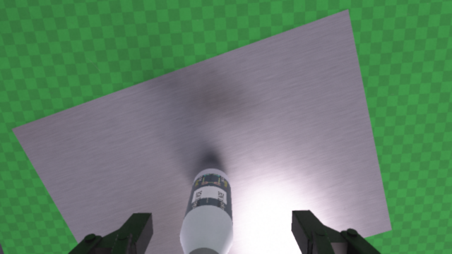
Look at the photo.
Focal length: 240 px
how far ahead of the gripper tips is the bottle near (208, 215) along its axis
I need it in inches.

2.5

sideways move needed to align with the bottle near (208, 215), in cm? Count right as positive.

-1.1

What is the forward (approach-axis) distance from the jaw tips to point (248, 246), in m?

0.167

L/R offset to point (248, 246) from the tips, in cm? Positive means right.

3.7

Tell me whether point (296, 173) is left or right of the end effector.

right

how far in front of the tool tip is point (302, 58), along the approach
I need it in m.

0.155

